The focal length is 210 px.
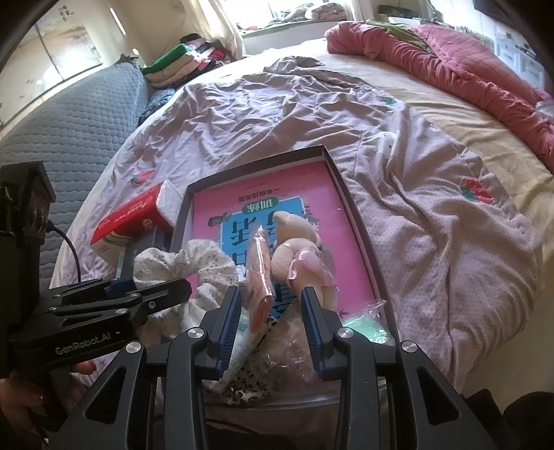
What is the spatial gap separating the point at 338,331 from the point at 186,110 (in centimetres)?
75.5

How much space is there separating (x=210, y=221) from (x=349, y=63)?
2.809 feet

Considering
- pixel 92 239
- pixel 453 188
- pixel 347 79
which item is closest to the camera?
pixel 453 188

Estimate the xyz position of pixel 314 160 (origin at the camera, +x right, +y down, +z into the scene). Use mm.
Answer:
(61, -114, 300)

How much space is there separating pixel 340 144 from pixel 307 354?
31.1 centimetres

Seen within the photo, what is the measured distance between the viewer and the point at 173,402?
42 millimetres

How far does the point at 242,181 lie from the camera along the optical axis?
0.323 m

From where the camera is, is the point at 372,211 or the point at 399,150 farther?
the point at 399,150

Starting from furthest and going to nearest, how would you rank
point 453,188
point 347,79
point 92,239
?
1. point 347,79
2. point 92,239
3. point 453,188

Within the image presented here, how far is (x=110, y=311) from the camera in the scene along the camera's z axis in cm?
8.6

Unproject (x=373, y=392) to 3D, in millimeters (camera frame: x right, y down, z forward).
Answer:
(30, 46, 46)

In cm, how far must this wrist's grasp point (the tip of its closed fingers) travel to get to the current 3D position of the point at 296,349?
5.6

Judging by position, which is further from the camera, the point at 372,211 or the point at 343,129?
the point at 343,129

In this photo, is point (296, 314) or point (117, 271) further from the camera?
point (117, 271)

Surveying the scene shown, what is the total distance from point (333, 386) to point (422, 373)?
0.121 metres

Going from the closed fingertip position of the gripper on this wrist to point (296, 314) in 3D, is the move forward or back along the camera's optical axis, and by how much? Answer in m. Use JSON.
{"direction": "forward", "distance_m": 0.035}

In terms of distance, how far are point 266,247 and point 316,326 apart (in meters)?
0.102

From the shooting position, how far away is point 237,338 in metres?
0.156

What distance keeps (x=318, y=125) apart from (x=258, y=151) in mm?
138

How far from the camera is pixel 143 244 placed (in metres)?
0.245

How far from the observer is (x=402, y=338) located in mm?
157

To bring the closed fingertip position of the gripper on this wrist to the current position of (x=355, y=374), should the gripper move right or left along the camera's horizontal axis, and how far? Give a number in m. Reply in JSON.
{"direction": "right", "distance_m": 0.025}

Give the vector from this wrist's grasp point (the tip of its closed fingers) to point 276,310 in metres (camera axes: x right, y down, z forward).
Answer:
(0.002, 0.037, 0.078)

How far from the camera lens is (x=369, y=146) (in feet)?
0.934

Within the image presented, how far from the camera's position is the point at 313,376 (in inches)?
5.35

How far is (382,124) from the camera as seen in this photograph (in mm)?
324

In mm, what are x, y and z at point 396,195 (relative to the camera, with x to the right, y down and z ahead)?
(159, -54, 238)
